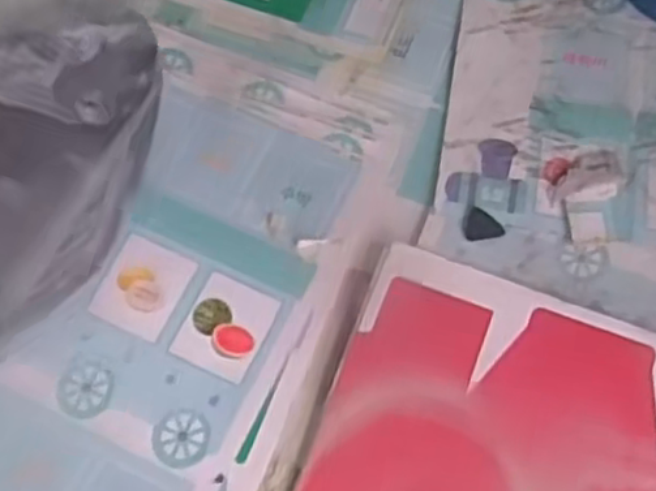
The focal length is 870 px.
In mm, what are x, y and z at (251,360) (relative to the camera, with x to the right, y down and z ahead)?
(-54, 82, 644)

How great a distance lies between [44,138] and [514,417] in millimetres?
378

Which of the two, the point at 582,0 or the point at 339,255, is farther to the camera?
the point at 582,0

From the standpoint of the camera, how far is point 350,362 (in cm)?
63.5

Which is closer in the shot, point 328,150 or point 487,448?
point 487,448

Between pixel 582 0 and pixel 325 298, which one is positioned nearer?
pixel 325 298

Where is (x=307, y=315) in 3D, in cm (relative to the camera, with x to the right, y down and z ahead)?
(-1.4, 5.1, 65.0)

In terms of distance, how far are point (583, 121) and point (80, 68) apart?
0.388 m

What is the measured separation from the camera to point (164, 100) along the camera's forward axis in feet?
2.325

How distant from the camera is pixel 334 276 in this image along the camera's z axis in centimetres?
65.5

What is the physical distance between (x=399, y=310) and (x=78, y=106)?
0.884 feet

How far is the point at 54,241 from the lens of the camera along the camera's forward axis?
24.74 inches

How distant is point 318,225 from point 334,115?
9.8 cm

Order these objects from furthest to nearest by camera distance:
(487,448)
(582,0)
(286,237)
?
(582,0), (286,237), (487,448)

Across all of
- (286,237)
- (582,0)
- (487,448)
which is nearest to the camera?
(487,448)

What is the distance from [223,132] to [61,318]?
185 mm

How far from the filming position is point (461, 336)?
62.7 centimetres

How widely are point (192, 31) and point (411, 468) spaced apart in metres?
0.400

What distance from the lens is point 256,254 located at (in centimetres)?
66.7

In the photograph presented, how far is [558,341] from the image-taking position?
623mm

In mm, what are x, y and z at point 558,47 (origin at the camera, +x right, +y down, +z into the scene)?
(198, -170, 723)

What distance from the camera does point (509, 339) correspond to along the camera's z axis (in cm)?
62.3

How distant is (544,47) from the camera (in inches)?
28.48
